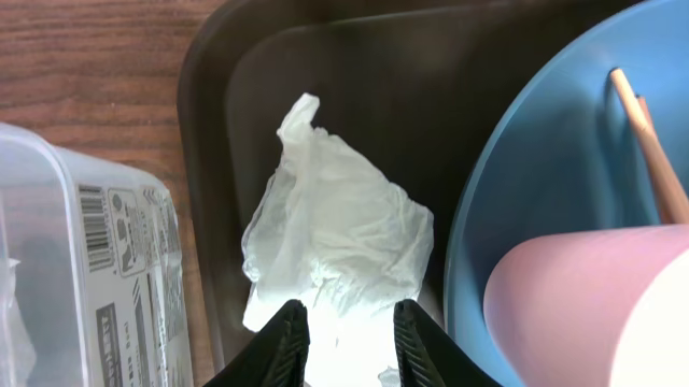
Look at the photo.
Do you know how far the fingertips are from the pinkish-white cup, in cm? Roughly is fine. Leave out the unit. 6
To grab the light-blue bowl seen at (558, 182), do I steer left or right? right
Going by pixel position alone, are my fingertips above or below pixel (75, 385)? above
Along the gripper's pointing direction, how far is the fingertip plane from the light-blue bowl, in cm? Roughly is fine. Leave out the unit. 7
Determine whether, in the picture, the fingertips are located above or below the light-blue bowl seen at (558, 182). below
